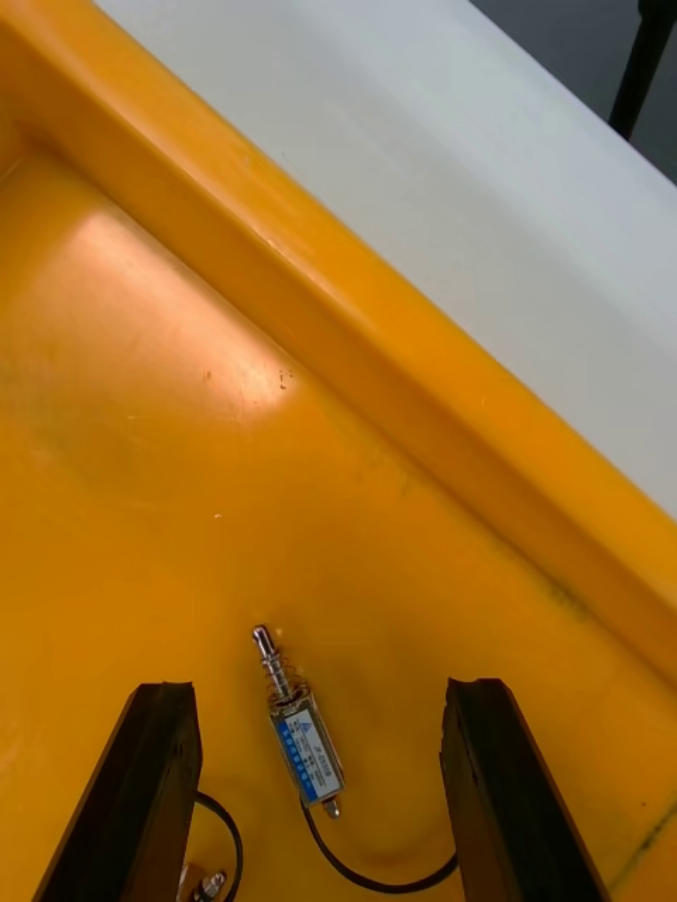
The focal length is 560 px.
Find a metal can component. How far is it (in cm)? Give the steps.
Pixel: (309, 753)
Opposite edges: (258, 626), (335, 818)
Size in pixels = √((335 - 258)² + (818 - 626)²) = 207 px
Physical size ≈ 6.3 cm
Depth = focal length × physical size / size in pixels = 560 × 6.3 / 207 = 17.0 cm
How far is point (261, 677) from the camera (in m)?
0.18
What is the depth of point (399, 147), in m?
0.19
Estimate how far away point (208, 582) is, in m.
0.18
